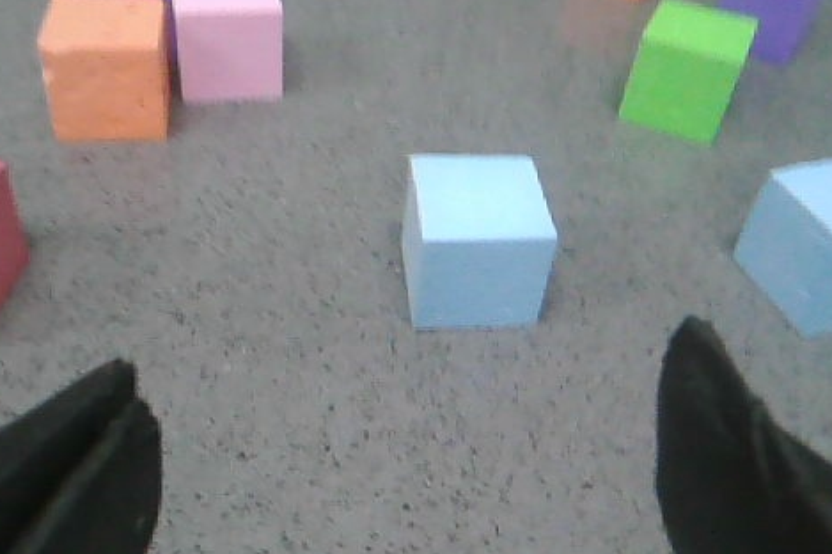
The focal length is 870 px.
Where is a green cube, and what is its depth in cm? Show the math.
Position in the image: (694, 48)
Edges: (668, 132), (707, 7)
Size in the image = √((707 − 668)² + (132 − 7)²) = 131 px
Physical size ≈ 8.1 cm
Depth = focal length × physical size ÷ size in the image = 870 × 8.1 ÷ 131 = 53.8 cm
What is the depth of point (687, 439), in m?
0.105
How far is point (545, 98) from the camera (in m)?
0.564
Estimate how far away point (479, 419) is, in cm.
36.9
